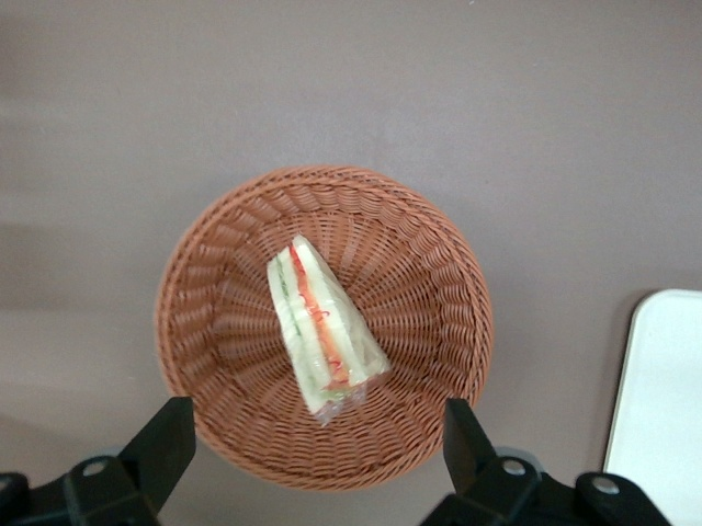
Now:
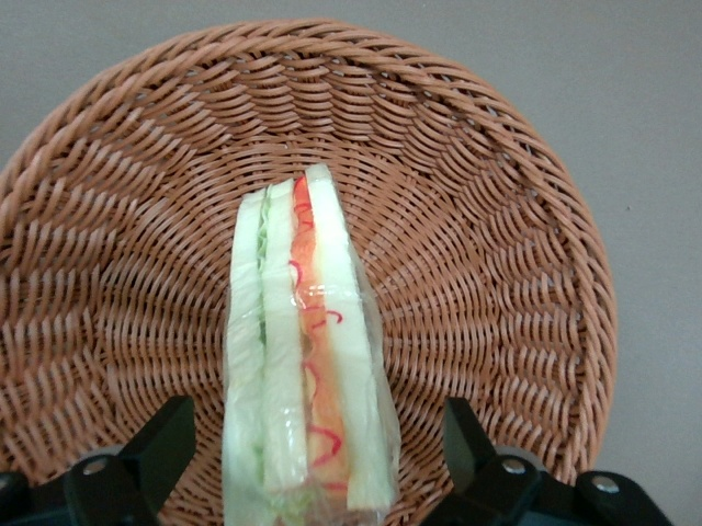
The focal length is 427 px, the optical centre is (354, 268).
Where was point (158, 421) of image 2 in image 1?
on the gripper
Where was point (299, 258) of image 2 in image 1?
[303, 291]
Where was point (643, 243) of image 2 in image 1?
[503, 199]
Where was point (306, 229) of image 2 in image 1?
[302, 274]
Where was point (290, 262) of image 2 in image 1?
[299, 295]
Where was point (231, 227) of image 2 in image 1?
[267, 279]
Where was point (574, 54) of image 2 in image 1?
[420, 107]
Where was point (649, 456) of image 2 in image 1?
[552, 320]
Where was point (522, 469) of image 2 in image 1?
on the gripper
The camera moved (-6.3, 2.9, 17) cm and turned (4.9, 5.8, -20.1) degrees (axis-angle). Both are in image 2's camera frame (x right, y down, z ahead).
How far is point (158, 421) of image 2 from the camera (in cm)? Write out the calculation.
In image 1: it moves with the camera, so can't triangulate
Depth ≈ 12.8 cm
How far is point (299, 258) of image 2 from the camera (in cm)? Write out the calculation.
In image 1: (303, 291)
Lens distortion: small
Without the rotation = (303, 291) rotated by (-4.9, -5.8, 20.1) degrees = (247, 301)
Shift in x = 247 - 299 = -52 px
Pixels from centre = 247 - 354 = -107 px
Depth = (focal length × move right - pixels from centre × move ahead) / shift = (427 × (-6.3) - (-107) × 17) / (-52) = (-2690.1 - (-1819)) / (-52) = -871.1 / (-52) = 16.8 cm
